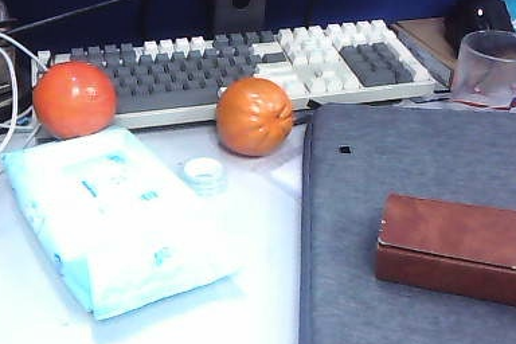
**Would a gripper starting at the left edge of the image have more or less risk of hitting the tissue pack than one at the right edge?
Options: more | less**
more

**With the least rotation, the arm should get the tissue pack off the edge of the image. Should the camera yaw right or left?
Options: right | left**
right

